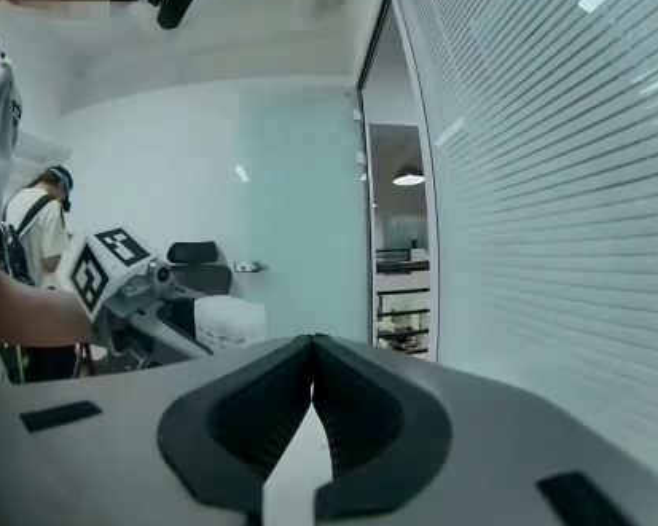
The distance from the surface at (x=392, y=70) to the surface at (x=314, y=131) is 2.6 ft.
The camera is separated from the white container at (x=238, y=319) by 0.7 ft.
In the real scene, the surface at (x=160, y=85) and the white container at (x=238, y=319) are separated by 8.4 ft, point to point.
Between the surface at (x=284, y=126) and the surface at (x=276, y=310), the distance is 4.3 ft.
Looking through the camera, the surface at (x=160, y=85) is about 5.0 ft away.
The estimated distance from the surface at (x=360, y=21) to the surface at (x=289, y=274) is 5.9 ft.
